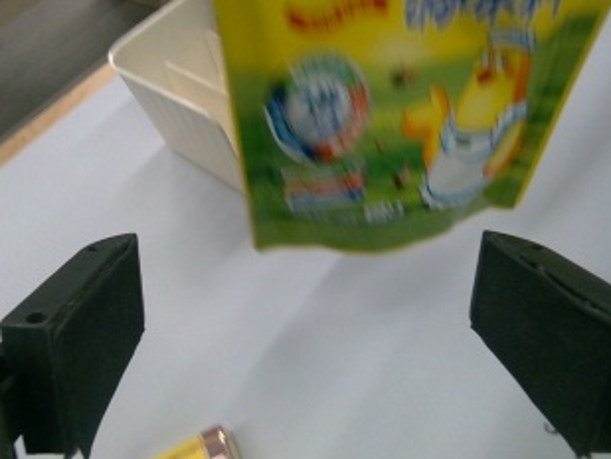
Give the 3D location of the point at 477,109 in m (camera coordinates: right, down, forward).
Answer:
(0.071, -0.050, 0.186)

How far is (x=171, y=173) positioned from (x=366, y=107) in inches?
8.61

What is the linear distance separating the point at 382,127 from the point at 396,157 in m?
0.017

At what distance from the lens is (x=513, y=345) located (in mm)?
89

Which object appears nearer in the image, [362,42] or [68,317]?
[68,317]

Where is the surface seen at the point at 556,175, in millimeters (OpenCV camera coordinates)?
(168, -37, 306)

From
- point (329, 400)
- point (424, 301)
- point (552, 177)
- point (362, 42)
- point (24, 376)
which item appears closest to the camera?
point (24, 376)

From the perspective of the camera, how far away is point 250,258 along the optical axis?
29.4 centimetres

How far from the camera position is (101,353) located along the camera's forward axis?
0.241 feet

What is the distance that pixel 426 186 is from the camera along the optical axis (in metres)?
0.206

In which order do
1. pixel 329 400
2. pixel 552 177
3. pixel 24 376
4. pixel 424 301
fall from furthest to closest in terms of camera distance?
pixel 552 177 → pixel 424 301 → pixel 329 400 → pixel 24 376

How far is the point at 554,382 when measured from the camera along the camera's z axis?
3.08 inches

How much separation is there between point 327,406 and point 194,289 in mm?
114

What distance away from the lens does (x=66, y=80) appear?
4.901ft

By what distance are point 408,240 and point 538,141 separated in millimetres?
73

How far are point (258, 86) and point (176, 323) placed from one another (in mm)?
173

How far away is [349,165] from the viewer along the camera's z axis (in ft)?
0.622

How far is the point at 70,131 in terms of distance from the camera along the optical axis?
1.283ft

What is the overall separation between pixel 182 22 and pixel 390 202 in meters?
0.235

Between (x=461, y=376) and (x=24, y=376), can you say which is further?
(x=461, y=376)

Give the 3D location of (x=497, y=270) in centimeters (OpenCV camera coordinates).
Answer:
(3.9, 0.8, 9.2)

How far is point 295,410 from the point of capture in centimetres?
23.6

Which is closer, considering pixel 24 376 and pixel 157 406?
pixel 24 376
